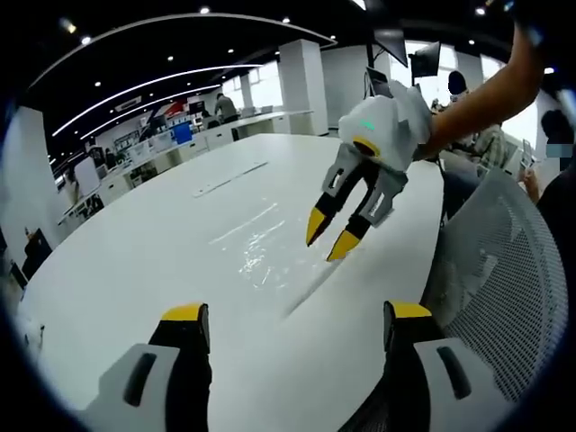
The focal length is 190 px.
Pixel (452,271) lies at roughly 19.4 centimetres from the camera.
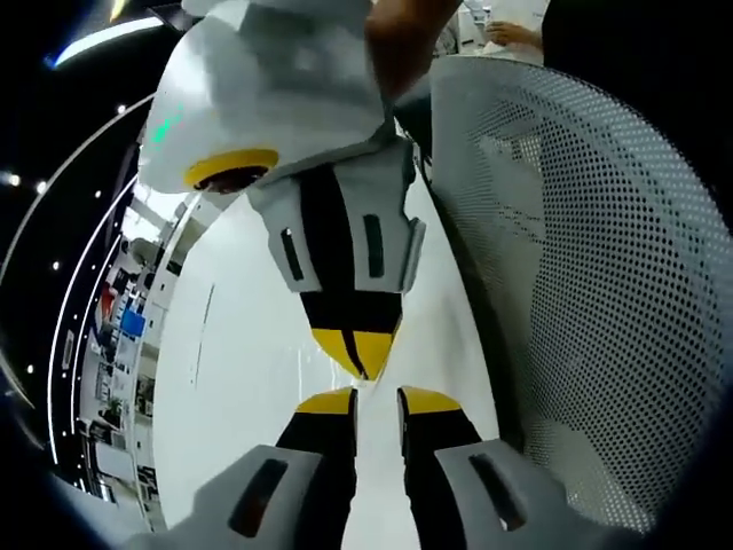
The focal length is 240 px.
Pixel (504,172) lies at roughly 14.8 centimetres from the camera.
